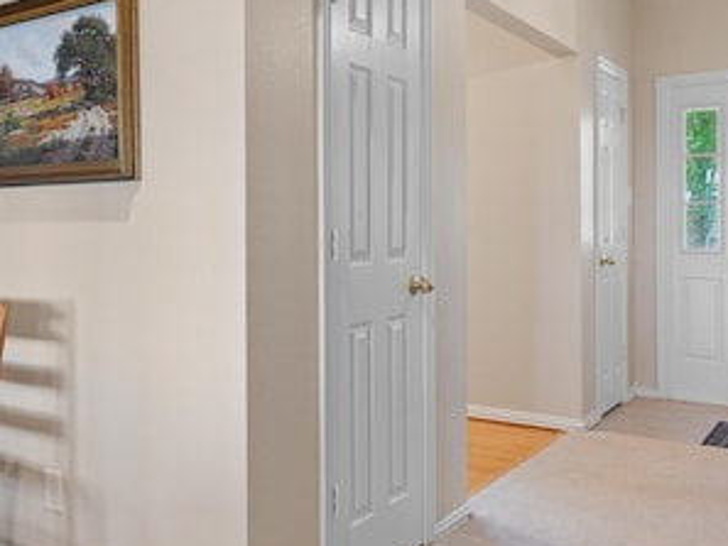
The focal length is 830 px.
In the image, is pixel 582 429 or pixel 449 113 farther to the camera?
pixel 582 429

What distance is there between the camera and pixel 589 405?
518 centimetres

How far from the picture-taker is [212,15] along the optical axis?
207cm

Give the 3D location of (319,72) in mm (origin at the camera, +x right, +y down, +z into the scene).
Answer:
(-133, -578, 2368)

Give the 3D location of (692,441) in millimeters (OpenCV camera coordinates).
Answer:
(1723, 905, 5029)

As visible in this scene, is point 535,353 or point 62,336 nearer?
point 62,336

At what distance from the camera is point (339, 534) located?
2.56 m

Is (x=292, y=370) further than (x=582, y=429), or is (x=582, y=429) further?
(x=582, y=429)

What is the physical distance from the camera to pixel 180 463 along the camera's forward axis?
2.21m

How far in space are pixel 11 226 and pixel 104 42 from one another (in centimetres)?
70

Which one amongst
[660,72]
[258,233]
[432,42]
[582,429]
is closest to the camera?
[258,233]

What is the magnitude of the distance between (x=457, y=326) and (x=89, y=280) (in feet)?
5.17

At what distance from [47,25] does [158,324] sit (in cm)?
97

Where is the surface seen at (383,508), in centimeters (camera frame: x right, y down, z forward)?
(4, 77, 286)

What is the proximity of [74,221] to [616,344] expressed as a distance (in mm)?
4280

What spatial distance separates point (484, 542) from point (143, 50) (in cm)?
218

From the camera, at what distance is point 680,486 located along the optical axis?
4.14 metres

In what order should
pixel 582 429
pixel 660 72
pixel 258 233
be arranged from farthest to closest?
pixel 660 72, pixel 582 429, pixel 258 233

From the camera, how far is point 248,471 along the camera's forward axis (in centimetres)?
212

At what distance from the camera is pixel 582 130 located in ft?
16.3

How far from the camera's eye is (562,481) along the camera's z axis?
410cm

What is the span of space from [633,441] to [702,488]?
791mm

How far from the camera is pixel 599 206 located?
534cm
